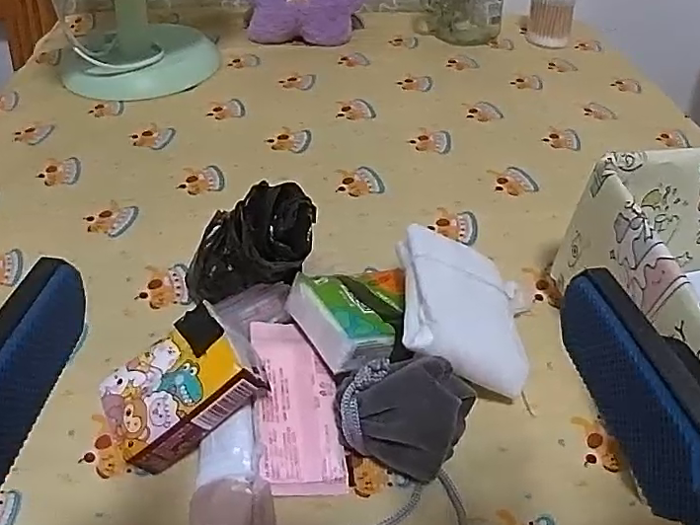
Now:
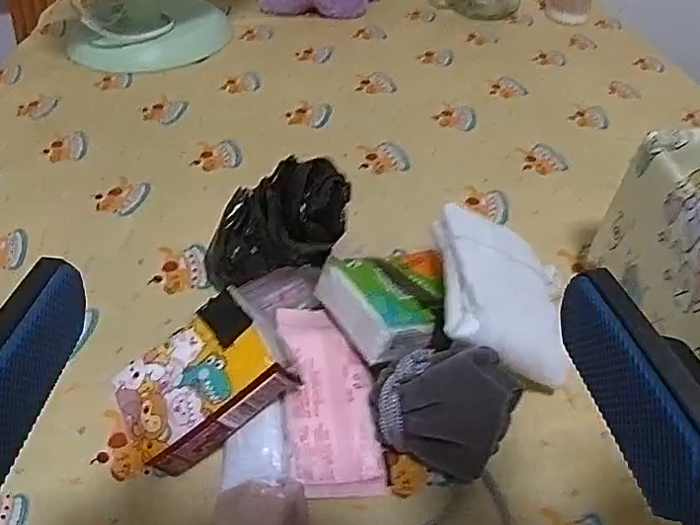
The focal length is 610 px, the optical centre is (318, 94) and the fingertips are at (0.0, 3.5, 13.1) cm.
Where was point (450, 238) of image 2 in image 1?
[412, 256]
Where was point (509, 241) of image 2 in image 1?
[471, 259]
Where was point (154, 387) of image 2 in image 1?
[135, 392]
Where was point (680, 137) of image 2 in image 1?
[634, 159]
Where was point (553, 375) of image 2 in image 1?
[510, 385]
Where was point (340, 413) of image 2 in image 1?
[307, 418]
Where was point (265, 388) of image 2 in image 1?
[233, 392]
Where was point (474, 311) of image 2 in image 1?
[429, 324]
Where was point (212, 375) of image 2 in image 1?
[187, 381]
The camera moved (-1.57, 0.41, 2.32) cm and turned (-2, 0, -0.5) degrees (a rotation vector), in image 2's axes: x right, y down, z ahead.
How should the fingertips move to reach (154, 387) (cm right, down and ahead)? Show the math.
In image 1: (135, 392)
Lens distortion: too large to triangulate
Depth ≈ 22.8 cm
Right of the camera ≈ -6.9 cm
Down from the camera ≈ 12.3 cm
From the fingertips = (right, down, depth) − fingertips = (-6.9, 12.3, 22.8) − (0.0, 3.5, 13.1) = (-6.9, 8.8, 9.7) cm
Between the fingers? no
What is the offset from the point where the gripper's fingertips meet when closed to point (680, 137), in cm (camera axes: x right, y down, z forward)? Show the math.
In image 1: (634, 159)
Lens distortion: too large to triangulate
Depth ≈ 27.3 cm
Right of the camera ≈ 18.6 cm
Down from the camera ≈ 2.2 cm
From the fingertips = (right, down, depth) − fingertips = (18.6, 2.2, 27.3) − (0.0, 3.5, 13.1) = (18.6, -1.3, 14.2) cm
Between the fingers? no
